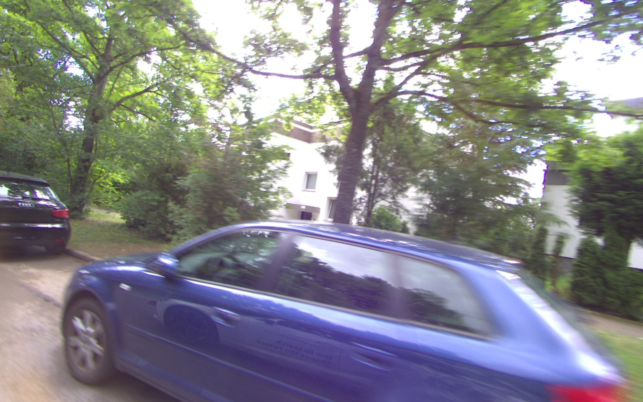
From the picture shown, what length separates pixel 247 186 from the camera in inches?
228

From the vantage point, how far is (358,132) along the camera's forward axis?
19.9 feet

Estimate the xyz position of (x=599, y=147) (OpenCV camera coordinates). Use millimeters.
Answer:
(5138, -1120, 6138)

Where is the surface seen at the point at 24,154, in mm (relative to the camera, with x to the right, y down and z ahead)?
(-10812, -1922, 11970)

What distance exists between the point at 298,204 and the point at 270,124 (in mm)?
11411

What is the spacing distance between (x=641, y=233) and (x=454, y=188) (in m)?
7.47

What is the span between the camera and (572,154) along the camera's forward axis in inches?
265

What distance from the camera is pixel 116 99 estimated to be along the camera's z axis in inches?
489

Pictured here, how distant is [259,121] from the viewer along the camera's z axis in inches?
322

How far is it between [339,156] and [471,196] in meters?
8.27

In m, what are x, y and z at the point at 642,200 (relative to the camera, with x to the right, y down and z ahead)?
(7.49, -0.21, 7.75)

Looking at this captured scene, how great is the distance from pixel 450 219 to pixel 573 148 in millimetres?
4109

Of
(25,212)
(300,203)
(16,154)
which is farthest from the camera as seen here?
(300,203)

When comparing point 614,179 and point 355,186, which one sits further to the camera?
point 614,179

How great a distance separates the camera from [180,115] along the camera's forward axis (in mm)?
8718

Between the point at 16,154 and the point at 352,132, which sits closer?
the point at 352,132

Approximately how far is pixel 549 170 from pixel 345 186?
45.3 ft

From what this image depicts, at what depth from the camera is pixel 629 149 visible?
8055 mm

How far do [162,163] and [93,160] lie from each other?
347 centimetres

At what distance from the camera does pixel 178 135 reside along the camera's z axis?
9.13 metres

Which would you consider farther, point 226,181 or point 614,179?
point 614,179

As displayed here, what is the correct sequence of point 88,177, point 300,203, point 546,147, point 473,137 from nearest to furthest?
point 473,137 → point 546,147 → point 88,177 → point 300,203

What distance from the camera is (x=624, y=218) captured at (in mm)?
8030
